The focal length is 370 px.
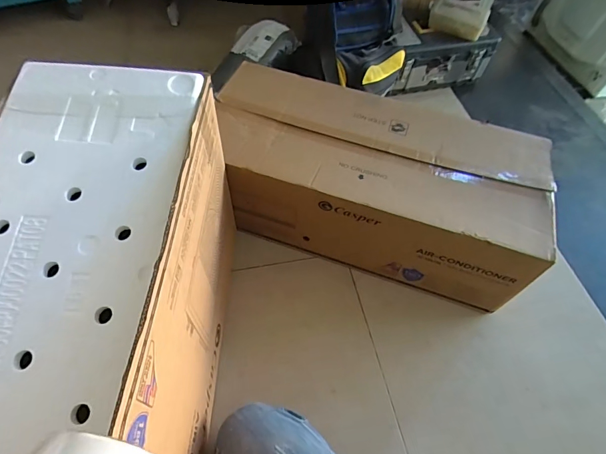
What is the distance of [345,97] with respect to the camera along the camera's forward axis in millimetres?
940

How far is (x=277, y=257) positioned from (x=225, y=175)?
0.958 ft

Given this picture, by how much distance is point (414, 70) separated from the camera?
4.183 ft

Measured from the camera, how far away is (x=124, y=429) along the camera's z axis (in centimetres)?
35.6

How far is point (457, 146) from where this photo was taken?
876 mm

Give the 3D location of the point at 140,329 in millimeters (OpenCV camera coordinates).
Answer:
(-168, 106, 385)

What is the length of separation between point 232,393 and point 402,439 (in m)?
0.375

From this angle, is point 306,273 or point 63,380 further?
point 306,273

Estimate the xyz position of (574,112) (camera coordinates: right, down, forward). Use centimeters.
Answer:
(90.5, -38.1, 124.2)

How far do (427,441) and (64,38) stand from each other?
74.55 inches

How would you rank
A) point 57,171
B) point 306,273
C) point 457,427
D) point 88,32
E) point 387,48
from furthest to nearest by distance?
point 88,32 → point 387,48 → point 306,273 → point 457,427 → point 57,171

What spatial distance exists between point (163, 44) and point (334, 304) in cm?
130.7

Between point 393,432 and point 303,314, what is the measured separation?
32.2 centimetres

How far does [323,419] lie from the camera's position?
828mm

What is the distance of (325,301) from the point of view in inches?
37.03

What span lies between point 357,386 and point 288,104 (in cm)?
68.7

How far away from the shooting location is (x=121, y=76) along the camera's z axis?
58.9cm

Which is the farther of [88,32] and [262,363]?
[88,32]

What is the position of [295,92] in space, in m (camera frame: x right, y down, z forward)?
(-0.019, -0.342, 0.946)

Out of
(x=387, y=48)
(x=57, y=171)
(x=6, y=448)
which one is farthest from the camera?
(x=387, y=48)

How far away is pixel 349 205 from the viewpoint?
30.91 inches

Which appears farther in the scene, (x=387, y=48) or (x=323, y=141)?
(x=387, y=48)

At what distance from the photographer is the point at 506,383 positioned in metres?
0.881
